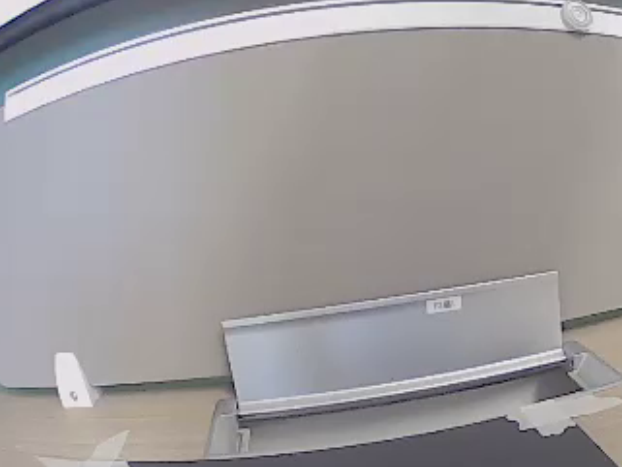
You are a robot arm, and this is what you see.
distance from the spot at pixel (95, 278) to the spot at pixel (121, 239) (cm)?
Around 5.0 cm.
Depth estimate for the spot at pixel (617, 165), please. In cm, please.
Around 46.7 cm.
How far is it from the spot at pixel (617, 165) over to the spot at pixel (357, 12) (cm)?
Around 29.0 cm.
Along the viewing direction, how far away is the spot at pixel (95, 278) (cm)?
Around 48.1 cm.
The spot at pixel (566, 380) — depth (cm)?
Around 44.2 cm.
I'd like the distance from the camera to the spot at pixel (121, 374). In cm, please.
Around 50.0 cm.
